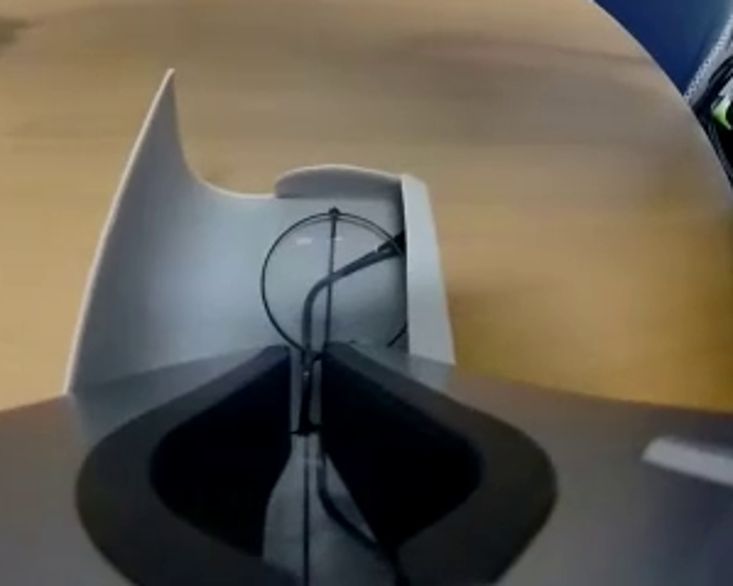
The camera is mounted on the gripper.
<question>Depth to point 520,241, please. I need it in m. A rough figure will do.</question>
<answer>Approximately 0.16 m.</answer>
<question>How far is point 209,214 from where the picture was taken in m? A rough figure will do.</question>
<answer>It's about 0.14 m away.</answer>
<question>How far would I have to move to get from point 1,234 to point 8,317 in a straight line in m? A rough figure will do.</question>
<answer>0.04 m</answer>
